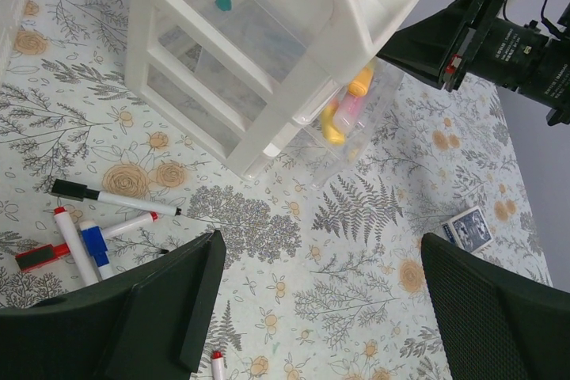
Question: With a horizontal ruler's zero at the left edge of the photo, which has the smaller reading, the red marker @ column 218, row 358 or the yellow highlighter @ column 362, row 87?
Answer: the red marker

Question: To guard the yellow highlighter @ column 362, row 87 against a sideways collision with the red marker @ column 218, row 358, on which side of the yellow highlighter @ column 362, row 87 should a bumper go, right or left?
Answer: left

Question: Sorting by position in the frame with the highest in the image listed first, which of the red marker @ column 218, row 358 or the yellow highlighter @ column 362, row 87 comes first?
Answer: the yellow highlighter

